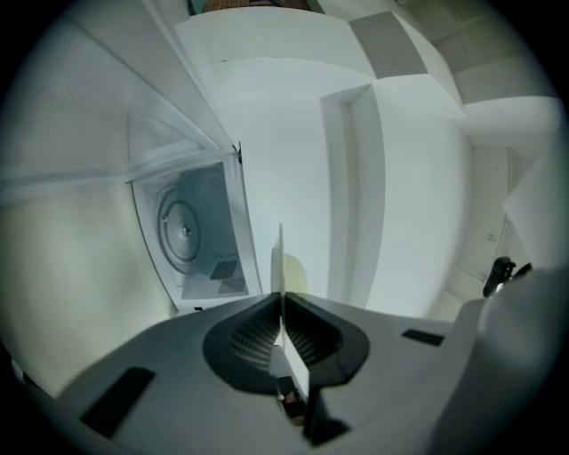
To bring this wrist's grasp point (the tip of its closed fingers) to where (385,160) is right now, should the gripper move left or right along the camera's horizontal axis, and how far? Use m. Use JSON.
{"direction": "right", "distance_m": 0.336}

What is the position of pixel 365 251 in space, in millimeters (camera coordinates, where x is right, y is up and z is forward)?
(359, -107, 543)

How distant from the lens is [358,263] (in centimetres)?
59.6

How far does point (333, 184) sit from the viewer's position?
1.722 ft

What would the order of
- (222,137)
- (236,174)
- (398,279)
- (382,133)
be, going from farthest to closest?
(398,279)
(382,133)
(236,174)
(222,137)

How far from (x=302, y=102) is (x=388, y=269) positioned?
0.798 meters

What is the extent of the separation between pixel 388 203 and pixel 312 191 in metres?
0.289

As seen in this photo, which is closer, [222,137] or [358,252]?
[222,137]

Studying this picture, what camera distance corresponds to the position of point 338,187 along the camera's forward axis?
53.1 centimetres

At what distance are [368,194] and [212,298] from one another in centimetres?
62.5

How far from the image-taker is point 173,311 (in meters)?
0.251

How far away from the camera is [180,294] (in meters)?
0.256

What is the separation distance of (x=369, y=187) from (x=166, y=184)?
2.171ft

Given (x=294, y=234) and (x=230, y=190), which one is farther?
(x=294, y=234)

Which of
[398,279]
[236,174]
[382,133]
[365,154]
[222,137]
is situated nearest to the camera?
[222,137]

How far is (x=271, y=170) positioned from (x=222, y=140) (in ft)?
1.156

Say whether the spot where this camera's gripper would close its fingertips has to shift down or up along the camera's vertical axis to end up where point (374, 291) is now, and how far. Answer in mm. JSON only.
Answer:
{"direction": "down", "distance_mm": 245}

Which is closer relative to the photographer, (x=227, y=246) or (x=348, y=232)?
(x=227, y=246)

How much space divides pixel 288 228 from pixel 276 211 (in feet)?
0.291

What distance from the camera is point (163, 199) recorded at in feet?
0.803

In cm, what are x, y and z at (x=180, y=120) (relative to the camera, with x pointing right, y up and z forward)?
(-8.8, 8.9, 7.7)

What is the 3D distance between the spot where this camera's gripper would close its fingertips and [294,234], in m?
0.443

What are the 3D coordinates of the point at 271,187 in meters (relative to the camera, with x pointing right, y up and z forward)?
(-0.051, 0.151, 0.488)

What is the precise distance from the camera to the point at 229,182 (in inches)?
8.11

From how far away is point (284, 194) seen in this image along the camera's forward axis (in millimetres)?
503

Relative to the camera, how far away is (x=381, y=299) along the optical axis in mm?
558

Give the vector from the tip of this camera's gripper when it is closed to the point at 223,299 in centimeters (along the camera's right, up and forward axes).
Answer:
(-14.5, -10.8, 15.1)
